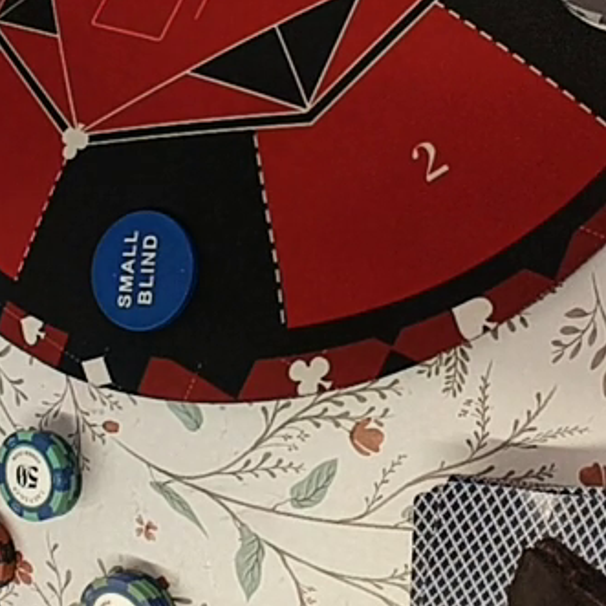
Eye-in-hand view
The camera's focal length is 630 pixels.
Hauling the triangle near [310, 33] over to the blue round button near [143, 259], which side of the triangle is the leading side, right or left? Left.
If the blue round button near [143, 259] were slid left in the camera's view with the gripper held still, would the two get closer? No.
